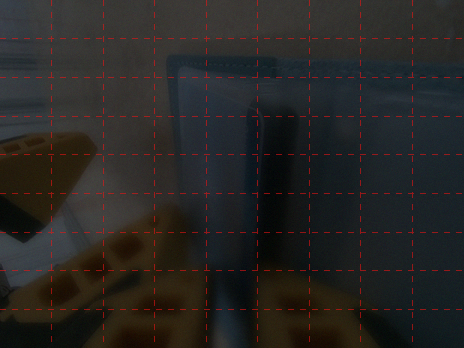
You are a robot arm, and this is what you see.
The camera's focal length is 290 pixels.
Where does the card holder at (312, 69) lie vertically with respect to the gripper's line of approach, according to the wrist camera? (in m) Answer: up by 0.063
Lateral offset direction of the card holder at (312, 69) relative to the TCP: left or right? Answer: right
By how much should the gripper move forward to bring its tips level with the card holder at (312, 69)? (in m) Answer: 0.008
